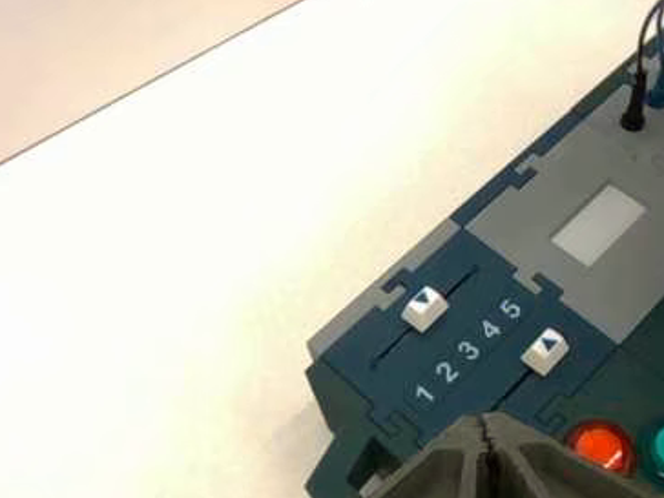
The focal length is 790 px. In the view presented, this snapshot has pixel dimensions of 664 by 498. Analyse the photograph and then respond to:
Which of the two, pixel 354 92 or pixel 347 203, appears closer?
pixel 347 203

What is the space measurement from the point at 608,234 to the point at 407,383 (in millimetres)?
131

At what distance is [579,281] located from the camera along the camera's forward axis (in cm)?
38.0

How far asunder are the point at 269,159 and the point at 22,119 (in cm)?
17.3

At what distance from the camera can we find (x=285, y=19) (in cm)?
61.7

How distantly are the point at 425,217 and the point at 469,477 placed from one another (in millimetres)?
405

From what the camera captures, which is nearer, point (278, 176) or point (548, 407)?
point (548, 407)

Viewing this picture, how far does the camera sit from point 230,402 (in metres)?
0.443

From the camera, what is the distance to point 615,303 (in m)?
0.371

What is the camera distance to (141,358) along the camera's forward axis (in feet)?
1.527

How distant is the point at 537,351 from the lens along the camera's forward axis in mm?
349

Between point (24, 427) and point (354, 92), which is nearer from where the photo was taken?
point (24, 427)

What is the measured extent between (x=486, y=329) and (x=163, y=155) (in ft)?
0.903

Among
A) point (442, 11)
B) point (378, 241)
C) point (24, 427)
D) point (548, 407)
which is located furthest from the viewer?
point (442, 11)

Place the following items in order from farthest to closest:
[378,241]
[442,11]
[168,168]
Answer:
1. [442,11]
2. [168,168]
3. [378,241]

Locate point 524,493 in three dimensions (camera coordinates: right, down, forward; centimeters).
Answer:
(2.5, 3.2, 9.9)

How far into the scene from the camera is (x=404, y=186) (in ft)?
1.694

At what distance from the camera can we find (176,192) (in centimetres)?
53.2

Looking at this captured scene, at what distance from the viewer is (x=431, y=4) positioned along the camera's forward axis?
0.611m

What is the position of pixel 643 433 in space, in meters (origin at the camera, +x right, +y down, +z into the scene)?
(0.138, 0.082, 0.332)

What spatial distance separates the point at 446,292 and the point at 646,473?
127 millimetres

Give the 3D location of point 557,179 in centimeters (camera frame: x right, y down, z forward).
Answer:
(12.1, -3.7, 41.6)

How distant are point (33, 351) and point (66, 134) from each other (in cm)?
16.6
